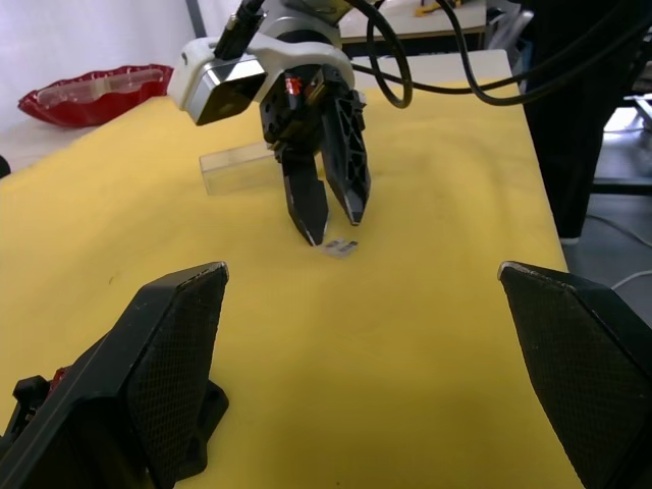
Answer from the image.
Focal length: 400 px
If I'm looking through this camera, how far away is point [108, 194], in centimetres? It's roughly 36.4 centimetres from the lens.
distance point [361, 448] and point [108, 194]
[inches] That's roughly 12.9 inches.
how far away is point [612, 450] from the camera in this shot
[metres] I'd say 0.063 metres.
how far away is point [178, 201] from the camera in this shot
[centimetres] Looks like 32.9 centimetres.
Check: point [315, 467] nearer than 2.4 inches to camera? No
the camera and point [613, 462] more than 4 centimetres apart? Yes
